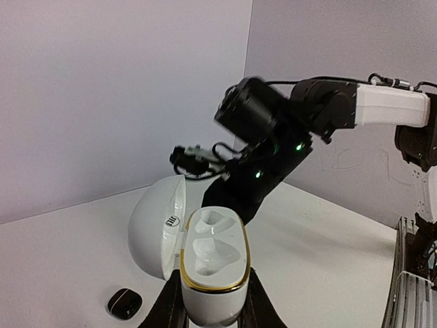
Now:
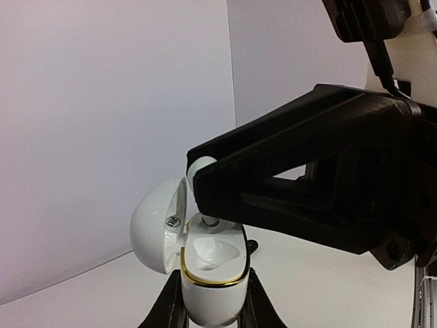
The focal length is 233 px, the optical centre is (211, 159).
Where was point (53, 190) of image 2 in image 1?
[52, 117]
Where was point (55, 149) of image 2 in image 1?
[62, 77]
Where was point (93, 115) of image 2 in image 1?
[105, 50]
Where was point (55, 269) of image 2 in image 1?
[38, 200]
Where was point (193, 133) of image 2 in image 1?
[199, 89]
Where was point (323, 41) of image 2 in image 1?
[342, 27]
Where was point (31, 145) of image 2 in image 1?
[38, 68]
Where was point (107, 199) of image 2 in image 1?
[103, 136]
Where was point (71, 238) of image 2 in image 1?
[60, 169]
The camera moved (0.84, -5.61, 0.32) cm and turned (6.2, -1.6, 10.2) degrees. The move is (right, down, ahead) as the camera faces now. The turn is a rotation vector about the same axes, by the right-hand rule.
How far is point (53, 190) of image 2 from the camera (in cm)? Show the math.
In image 1: (52, 117)
Lens distortion: too large to triangulate
Estimated depth ≈ 46.3 cm
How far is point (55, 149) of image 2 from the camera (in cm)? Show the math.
In image 1: (62, 77)
Lens distortion: too large to triangulate
Estimated depth ≈ 46.0 cm
